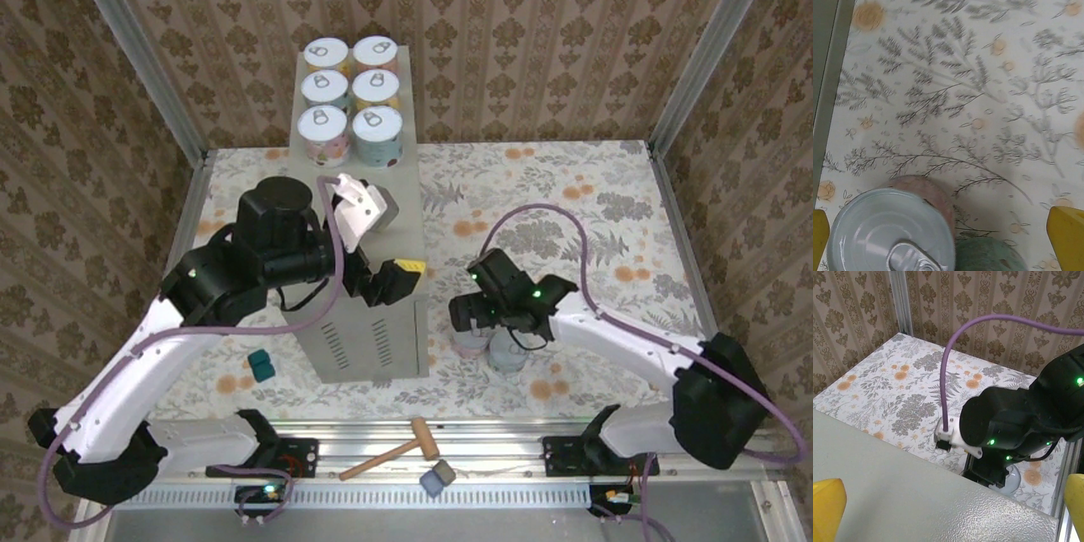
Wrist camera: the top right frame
How big is the sideways gap from the hand to the pink-labelled can at (891, 234), and which way?
A: right: 26mm B: left: 26mm
B: left: 26mm

Looking at this frame, how far are the fingertips from the teal-green can at (987, 255)?
A: 22mm B: 42mm C: 78mm D: 147mm
C: 78mm

Self-check: in my camera frame, up or down to aim at the pink-labelled can at (891, 234)?
A: down B: up
A: down

Find the depth of the pink-labelled can at (891, 234).
A: 124mm B: 538mm C: 1120mm D: 258mm
A: 124mm

